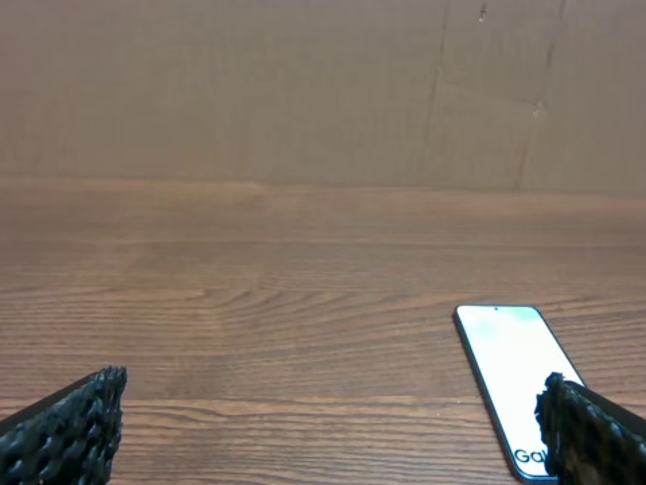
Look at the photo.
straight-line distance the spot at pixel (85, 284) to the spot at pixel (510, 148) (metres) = 0.534
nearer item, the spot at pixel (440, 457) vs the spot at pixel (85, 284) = spot at pixel (440, 457)
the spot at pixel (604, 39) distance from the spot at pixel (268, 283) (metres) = 0.507
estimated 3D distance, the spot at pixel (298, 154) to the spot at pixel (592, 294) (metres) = 0.381
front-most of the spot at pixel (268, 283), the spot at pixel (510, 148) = spot at pixel (268, 283)
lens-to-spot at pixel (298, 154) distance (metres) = 0.586
